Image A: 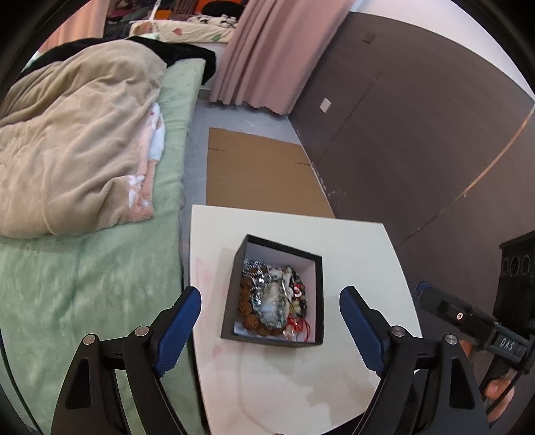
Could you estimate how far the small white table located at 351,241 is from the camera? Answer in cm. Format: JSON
{"result_cm": 39.3}

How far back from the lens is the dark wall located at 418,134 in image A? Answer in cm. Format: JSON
{"result_cm": 61.9}

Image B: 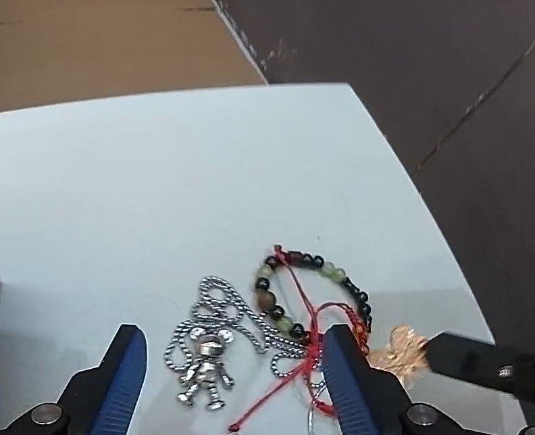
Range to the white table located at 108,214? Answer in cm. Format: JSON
{"result_cm": 20.7}

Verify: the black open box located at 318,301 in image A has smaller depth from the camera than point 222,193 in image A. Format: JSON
{"result": true}

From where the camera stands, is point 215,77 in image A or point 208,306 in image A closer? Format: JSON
{"result": "point 208,306 in image A"}

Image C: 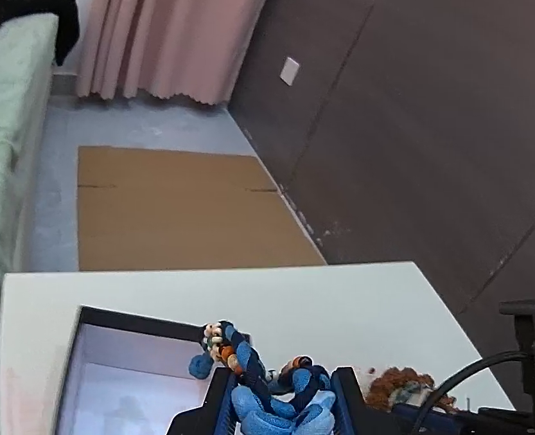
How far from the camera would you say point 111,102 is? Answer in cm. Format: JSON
{"result_cm": 157.8}

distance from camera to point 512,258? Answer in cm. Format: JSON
{"result_cm": 65.8}

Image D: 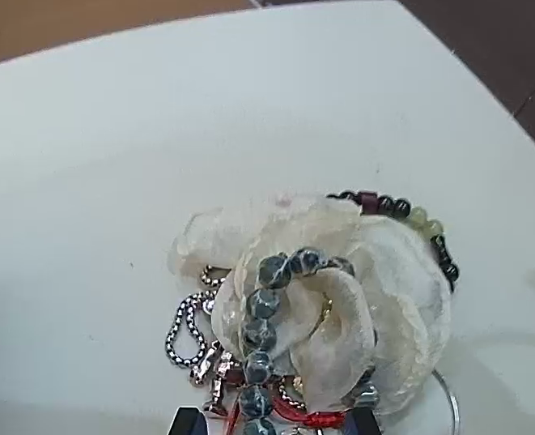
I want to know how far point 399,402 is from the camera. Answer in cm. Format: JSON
{"result_cm": 14.1}

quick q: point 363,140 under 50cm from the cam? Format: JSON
{"result": true}

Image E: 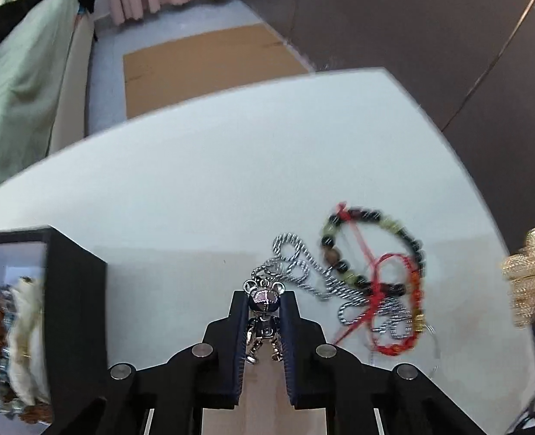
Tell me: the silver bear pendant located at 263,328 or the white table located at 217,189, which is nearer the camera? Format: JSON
{"result": "silver bear pendant"}

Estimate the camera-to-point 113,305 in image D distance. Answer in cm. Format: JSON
{"result_cm": 15.4}

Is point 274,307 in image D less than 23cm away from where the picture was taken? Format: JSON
{"result": true}

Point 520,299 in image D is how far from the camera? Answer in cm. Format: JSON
{"result_cm": 18.4}

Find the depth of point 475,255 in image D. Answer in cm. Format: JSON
{"result_cm": 19.2}

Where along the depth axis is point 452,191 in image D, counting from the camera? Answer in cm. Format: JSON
{"result_cm": 21.0}

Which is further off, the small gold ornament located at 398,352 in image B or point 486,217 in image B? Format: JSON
{"result": "point 486,217 in image B"}

